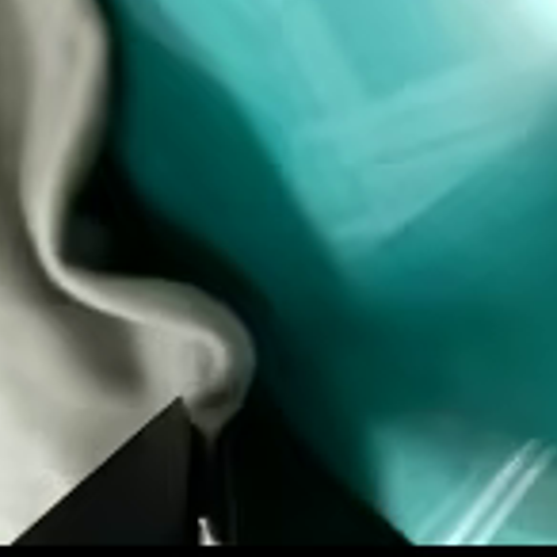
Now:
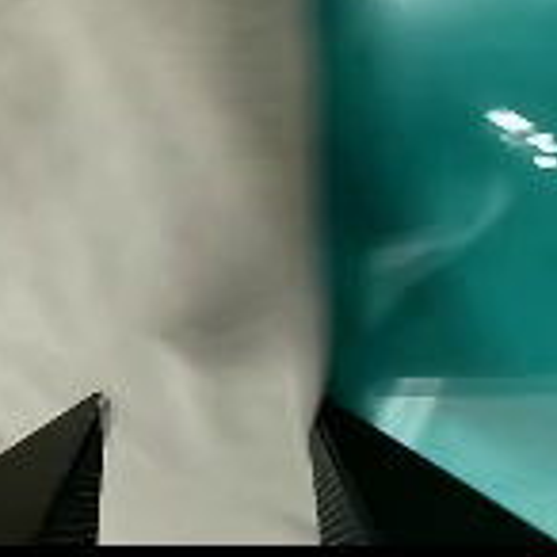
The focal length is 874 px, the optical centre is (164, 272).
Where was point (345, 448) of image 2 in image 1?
on the gripper
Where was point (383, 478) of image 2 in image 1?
on the gripper
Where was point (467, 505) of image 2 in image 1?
on the gripper
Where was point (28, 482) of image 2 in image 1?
on the gripper
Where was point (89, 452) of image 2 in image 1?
on the gripper
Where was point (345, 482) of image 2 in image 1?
on the gripper
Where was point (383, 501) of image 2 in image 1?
on the gripper
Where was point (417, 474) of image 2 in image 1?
on the gripper
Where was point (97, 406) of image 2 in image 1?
on the gripper
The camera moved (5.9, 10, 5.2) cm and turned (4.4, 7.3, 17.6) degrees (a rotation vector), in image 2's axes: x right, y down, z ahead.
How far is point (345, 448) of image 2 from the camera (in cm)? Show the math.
Match in image 1: it moves with the camera, so can't triangulate
Depth by eye ≈ 13.7 cm
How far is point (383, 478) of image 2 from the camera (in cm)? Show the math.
Match in image 1: it moves with the camera, so can't triangulate
Depth by eye ≈ 12.3 cm
